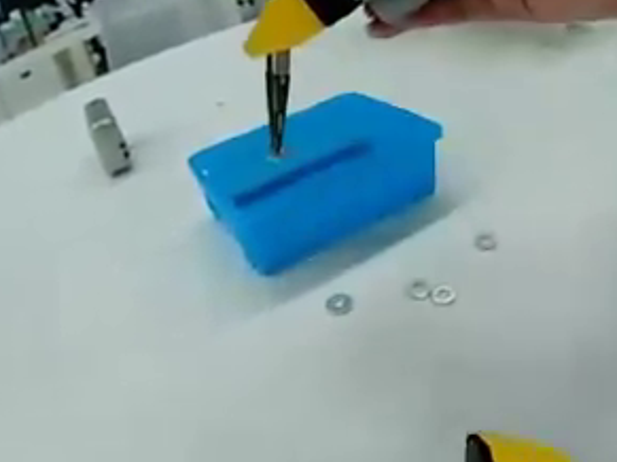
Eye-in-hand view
**Question:** What depth would a depth sensor at the camera report for the spot at pixel column 435, row 335 (mm)? Answer in a sentence.
**Answer:** Looking through the camera, the spot at pixel column 435, row 335 is about 239 millimetres away.

**Question:** From where this photo was taken, how far away is the spot at pixel column 261, row 32 (mm)? Answer in a sentence.
**Answer:** The distance between the lens and the spot at pixel column 261, row 32 is 201 millimetres.

**Question:** What depth does the camera see the spot at pixel column 170, row 346 at (mm)? Answer in a sentence.
**Answer:** The camera is separated from the spot at pixel column 170, row 346 by 265 millimetres.

**Question:** how far is the spot at pixel column 435, row 335 from the spot at pixel column 397, row 54 in real life
[mm] Answer in a sentence.
**Answer:** The straight-line distance between the spot at pixel column 397, row 54 and the spot at pixel column 435, row 335 is 508 millimetres.

**Question:** Say the depth of the spot at pixel column 397, row 54. [mm] Answer in a sentence.
**Answer:** The camera is separated from the spot at pixel column 397, row 54 by 629 millimetres.

**Question:** For the spot at pixel column 562, row 128 and the spot at pixel column 575, row 354, which is farther from the camera? Answer in a sentence.
**Answer:** Looking at the spot at pixel column 562, row 128 and the spot at pixel column 575, row 354, the one further back is the spot at pixel column 562, row 128.

**Question:** Estimate depth: the spot at pixel column 3, row 306. [mm] Answer in a sentence.
**Answer:** The camera is separated from the spot at pixel column 3, row 306 by 320 millimetres.

